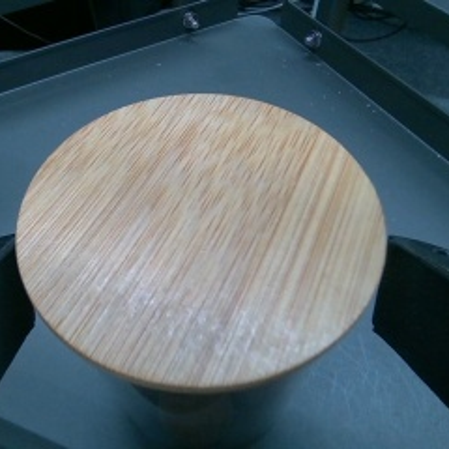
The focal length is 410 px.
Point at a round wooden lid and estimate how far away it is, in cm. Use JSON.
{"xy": [202, 229], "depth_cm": 7.3}
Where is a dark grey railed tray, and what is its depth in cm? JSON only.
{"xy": [362, 406], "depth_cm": 13.3}
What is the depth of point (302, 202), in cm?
7.5
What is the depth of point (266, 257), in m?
0.069
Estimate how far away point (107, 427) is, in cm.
13.5
